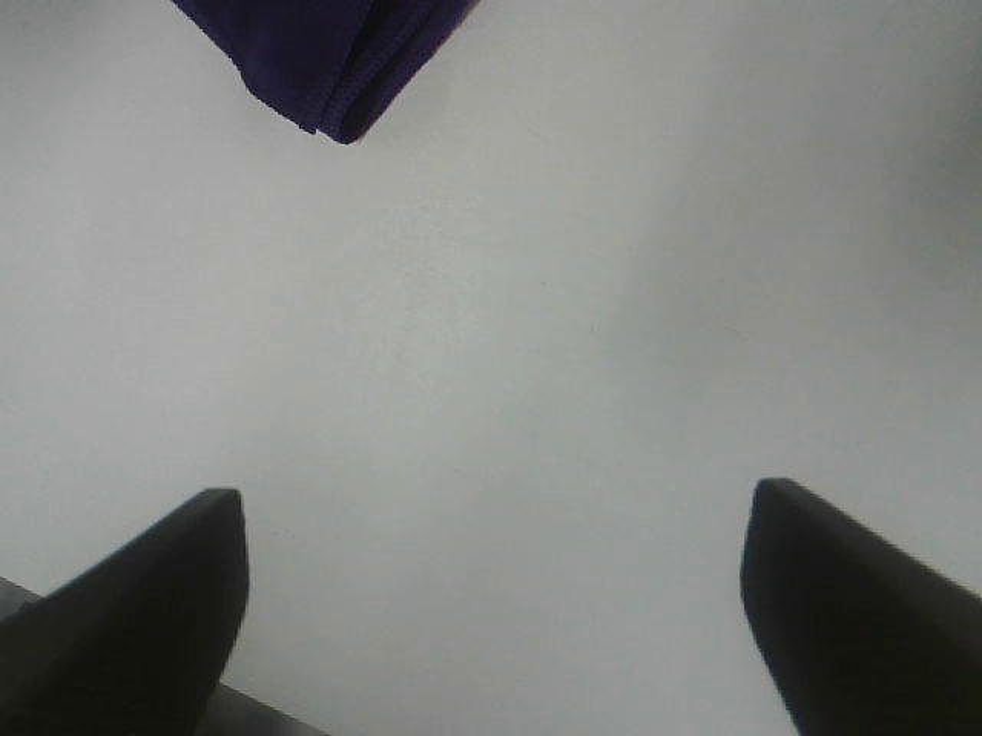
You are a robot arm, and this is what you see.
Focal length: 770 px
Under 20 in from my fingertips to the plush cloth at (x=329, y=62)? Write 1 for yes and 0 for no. 1
